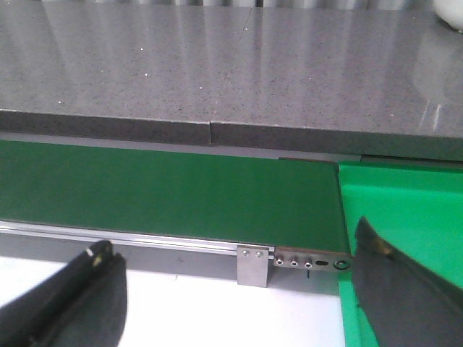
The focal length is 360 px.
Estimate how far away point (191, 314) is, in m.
0.389
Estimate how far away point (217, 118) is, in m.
0.532
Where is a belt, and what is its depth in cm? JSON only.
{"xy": [166, 191], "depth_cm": 43.8}
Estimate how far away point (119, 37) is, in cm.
83.3
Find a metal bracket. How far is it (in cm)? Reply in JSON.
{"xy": [254, 265], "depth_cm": 38.9}
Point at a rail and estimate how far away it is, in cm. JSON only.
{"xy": [144, 243], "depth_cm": 39.2}
